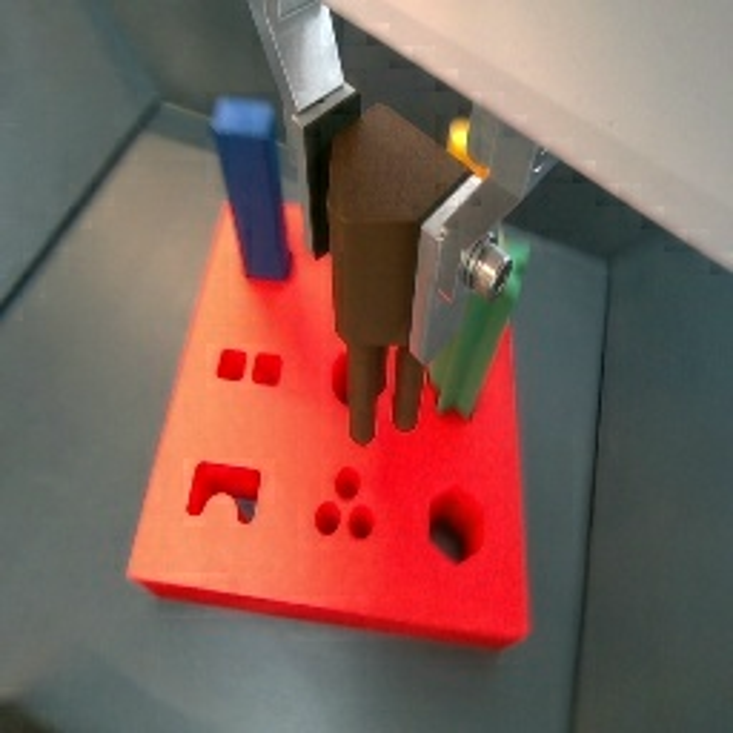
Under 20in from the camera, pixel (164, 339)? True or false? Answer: True
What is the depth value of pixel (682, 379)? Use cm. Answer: 31.7cm
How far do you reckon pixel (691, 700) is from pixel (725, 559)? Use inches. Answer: 2.4in
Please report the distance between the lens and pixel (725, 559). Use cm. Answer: 25.2cm
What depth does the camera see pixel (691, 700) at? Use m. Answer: 0.235m
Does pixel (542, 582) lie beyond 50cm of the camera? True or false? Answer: False
